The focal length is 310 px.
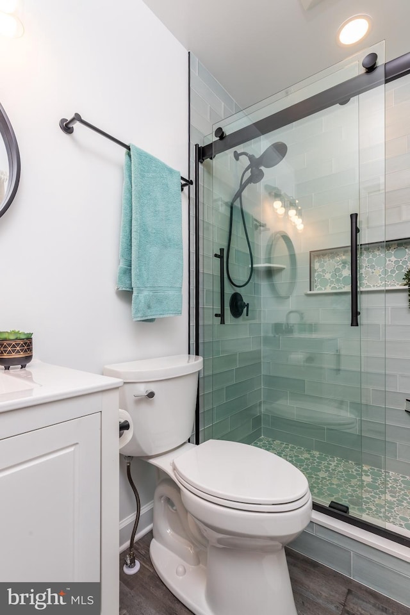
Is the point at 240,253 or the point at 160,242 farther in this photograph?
the point at 240,253

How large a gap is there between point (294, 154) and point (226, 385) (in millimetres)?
1335

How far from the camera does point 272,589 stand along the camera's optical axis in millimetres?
930

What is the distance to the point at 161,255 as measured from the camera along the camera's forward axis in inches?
54.2

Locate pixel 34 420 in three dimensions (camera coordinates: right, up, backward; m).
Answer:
(-0.32, -0.21, -0.58)

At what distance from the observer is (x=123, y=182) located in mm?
1331

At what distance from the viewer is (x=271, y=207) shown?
175cm

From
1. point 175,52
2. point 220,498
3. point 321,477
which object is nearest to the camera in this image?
point 220,498

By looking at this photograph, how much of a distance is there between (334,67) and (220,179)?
732mm

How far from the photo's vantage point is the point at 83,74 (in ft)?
3.93

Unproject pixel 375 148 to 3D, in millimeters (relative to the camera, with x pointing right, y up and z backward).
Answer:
(714, 666, -1293)

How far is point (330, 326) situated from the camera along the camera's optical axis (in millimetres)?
1484

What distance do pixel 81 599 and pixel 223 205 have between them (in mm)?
1734

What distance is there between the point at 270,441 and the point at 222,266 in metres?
1.06

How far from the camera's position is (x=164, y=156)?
5.22 feet

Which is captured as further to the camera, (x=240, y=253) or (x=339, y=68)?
(x=240, y=253)

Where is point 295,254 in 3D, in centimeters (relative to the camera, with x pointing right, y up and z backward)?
(49, 29, -169)

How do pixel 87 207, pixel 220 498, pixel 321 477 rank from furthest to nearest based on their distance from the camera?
pixel 321 477, pixel 87 207, pixel 220 498

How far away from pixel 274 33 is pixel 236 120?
45 cm

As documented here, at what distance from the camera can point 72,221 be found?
115 cm

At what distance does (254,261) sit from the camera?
71.9 inches

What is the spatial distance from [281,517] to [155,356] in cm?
86

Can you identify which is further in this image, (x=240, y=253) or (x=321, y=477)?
(x=240, y=253)
